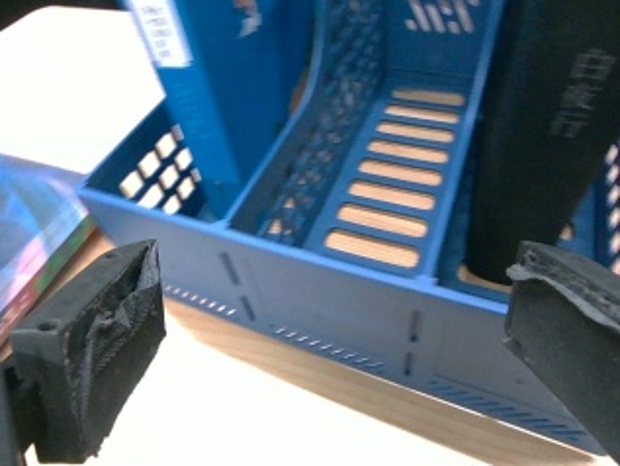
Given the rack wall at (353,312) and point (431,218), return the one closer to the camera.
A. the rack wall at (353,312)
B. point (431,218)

A

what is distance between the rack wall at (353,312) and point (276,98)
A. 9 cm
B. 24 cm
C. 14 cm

C

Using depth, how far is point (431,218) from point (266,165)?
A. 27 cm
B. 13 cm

B

